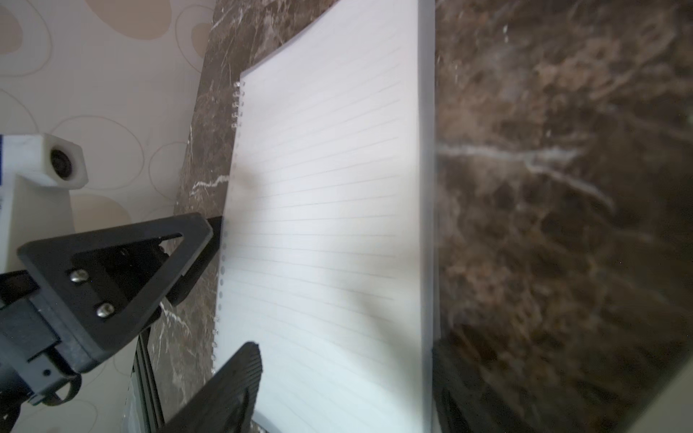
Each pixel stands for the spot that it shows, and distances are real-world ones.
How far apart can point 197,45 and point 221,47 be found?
0.146 m

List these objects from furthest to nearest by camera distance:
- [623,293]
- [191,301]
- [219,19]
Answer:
[219,19]
[191,301]
[623,293]

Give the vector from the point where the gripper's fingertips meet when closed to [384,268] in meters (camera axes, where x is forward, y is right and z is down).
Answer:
(0.021, 0.018, -0.027)

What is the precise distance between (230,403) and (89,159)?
476mm

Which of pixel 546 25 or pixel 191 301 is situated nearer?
pixel 546 25

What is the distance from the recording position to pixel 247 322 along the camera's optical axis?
0.637 feet

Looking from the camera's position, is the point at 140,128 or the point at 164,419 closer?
the point at 164,419

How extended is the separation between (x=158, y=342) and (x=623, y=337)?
50.5 centimetres

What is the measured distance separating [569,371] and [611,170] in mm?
57

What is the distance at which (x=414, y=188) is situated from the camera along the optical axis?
4.38 inches

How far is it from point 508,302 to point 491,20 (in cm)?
10.4

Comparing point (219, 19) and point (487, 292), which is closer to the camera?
point (487, 292)

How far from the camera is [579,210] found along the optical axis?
7.5 cm

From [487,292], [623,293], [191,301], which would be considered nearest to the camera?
[623,293]

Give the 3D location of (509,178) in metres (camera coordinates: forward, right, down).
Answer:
(0.089, 0.060, -0.013)

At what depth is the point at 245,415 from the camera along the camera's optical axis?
3.25 inches

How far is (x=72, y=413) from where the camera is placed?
1.368 feet

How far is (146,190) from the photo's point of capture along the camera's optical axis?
421 mm

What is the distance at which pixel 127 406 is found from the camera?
0.456m

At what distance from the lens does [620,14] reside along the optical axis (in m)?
0.074

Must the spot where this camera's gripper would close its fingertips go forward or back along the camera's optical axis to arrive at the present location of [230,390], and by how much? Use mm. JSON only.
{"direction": "back", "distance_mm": 24}

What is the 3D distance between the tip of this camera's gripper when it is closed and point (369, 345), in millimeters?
25

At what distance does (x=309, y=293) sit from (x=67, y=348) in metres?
0.120

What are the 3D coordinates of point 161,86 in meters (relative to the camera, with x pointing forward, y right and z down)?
(0.405, -0.308, -0.201)

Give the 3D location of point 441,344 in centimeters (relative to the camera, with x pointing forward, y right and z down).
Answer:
(9.1, 3.7, 4.5)

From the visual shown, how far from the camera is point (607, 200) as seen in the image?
0.235 ft

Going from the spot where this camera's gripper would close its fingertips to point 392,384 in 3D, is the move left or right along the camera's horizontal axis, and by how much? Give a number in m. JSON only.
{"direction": "right", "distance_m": 0.021}
